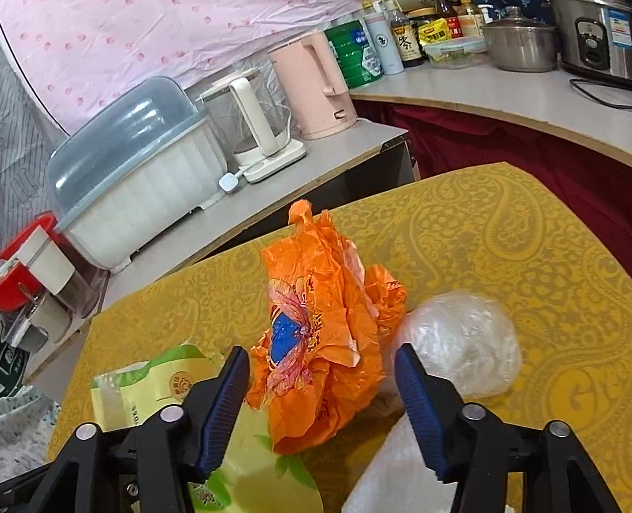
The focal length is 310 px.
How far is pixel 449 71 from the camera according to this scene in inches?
23.52

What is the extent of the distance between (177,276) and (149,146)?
0.905ft

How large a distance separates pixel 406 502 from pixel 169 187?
1.949ft

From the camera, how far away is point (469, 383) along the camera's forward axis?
0.122 meters

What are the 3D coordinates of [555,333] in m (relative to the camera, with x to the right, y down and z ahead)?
(0.155, 0.047, 0.152)

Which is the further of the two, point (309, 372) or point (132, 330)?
point (132, 330)

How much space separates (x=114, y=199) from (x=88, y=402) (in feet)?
1.211

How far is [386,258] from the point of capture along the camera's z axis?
0.873 feet

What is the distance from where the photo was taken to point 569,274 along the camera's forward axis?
0.576 feet

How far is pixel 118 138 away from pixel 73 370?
0.439 meters

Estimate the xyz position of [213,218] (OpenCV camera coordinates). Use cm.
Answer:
(-19.2, -7.4, 56.0)

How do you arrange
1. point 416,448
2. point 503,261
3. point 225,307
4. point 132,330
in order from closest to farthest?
point 416,448
point 503,261
point 225,307
point 132,330

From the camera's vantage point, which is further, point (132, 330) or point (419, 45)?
point (419, 45)

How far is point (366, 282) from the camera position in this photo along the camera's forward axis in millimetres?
171

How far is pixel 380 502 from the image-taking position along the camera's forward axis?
0.100 m

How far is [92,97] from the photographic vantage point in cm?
53.1

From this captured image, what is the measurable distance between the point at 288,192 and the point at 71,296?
1.607ft

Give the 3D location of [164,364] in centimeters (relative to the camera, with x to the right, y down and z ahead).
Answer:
(-8.7, 6.1, 15.5)

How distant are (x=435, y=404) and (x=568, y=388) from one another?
5.03 inches

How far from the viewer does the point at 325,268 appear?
165mm

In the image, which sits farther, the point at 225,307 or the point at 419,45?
the point at 419,45

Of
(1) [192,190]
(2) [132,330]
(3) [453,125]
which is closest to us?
(2) [132,330]

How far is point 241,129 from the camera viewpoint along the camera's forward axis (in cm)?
60.6
